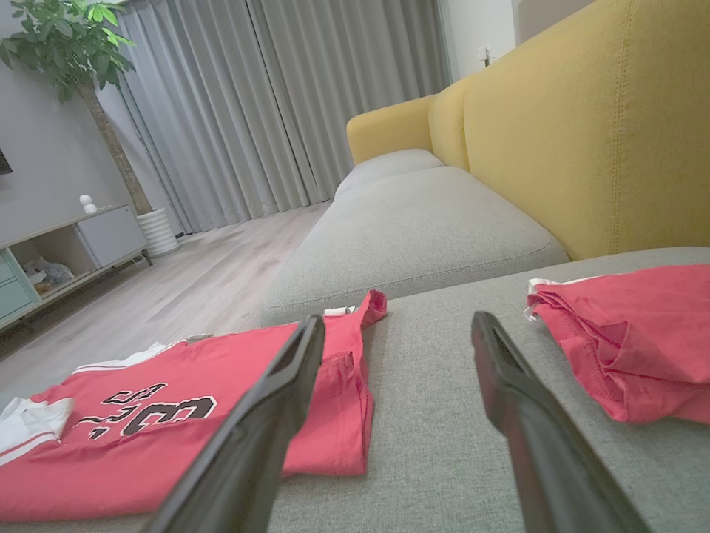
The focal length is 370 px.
Input: What's the depth to the mustard-yellow backrest at pixel <644, 126>?
Output: 44.3 cm.
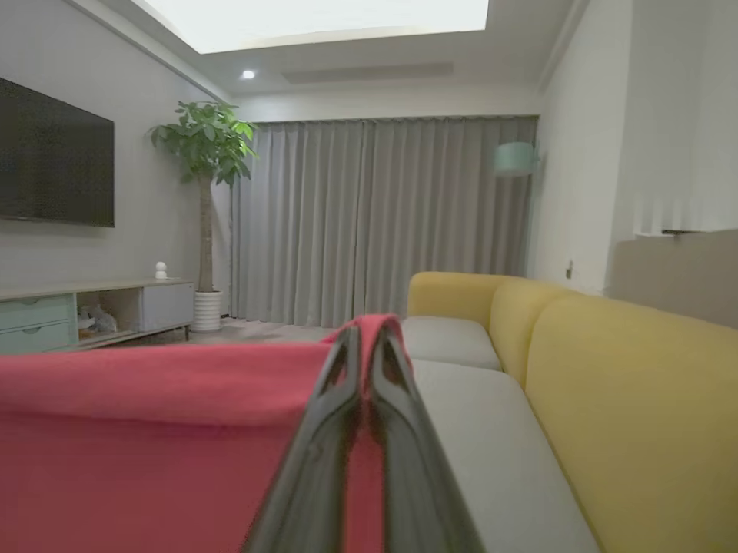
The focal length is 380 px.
Input: What's the depth to the yellow sofa at pixel <646, 400>?
Output: 57.5 cm.
